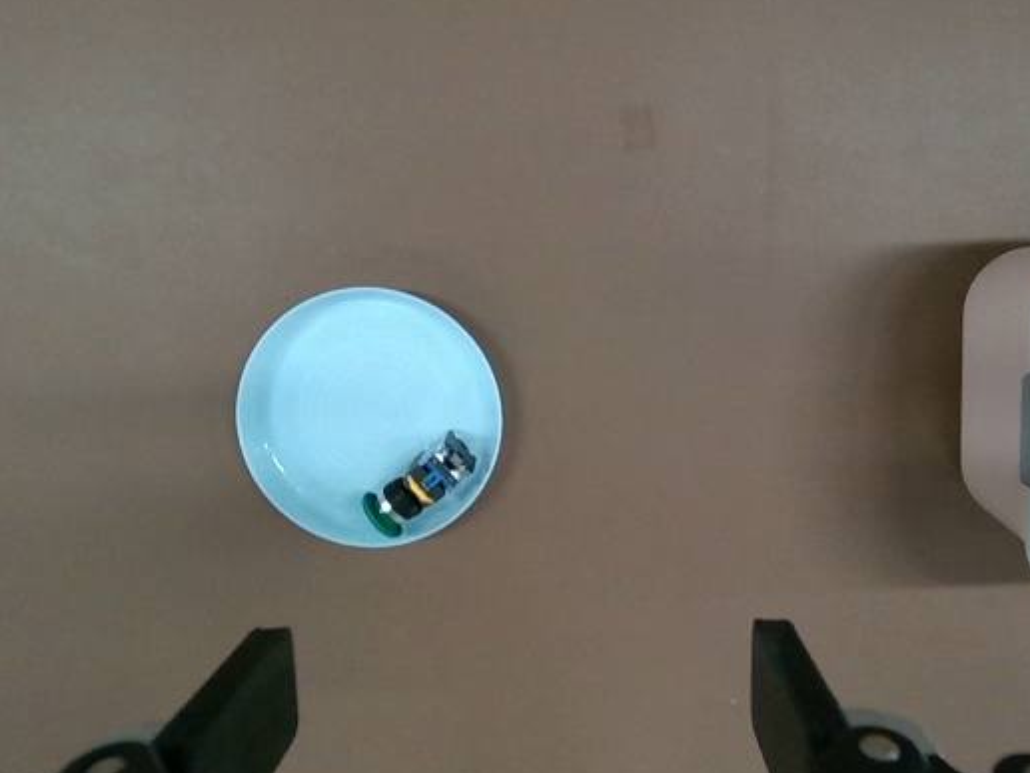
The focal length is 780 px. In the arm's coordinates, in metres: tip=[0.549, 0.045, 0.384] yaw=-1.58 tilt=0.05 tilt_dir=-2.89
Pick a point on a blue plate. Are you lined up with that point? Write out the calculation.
Blue plate: pixel (364, 372)
Going straight down, the gripper lands at: (556, 361)
Gap right in the picture: about -0.137 m
Gap up in the picture: about -0.004 m
Picture right, in the arm's axes = (cos(yaw), sin(yaw)) = (cos(-1.58), sin(-1.58)) = (-0.009, -1.000)
Picture up, in the arm's axes = (-sin(yaw), cos(yaw)) = (1.000, -0.009)
Move = gap right * picture right + gap up * picture up = -0.137 * (-0.009, -1.000) + (-0.004) * (1.000, -0.009) = (-0.003, 0.137) m
Target = tip + move = (0.549, 0.045) + (-0.003, 0.137) = (0.546, 0.182) m
Distance to move = sqrt((-0.003)^2 + 0.137^2) = 0.137 m
Lined up (within 0.02 m)? 0.137 >= 0.02, so no
